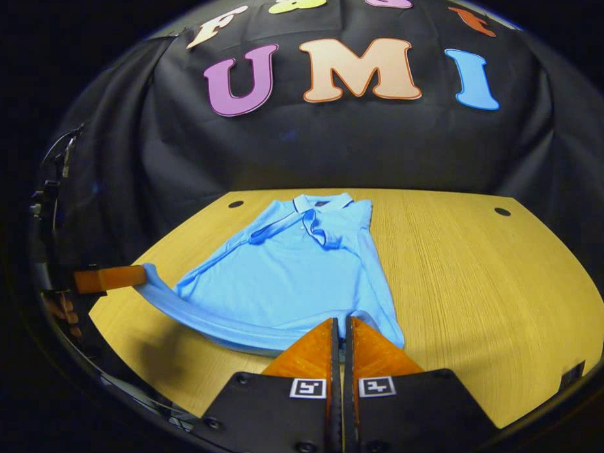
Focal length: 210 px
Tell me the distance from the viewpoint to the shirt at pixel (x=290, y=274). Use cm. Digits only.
33.7

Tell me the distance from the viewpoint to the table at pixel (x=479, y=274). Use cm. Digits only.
24.2

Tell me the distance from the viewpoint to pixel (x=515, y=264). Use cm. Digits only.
22.5

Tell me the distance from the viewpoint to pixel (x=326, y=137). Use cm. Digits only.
59.7

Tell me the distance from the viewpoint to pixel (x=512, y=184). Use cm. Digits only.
45.6

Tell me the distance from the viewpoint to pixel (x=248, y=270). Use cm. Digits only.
36.2

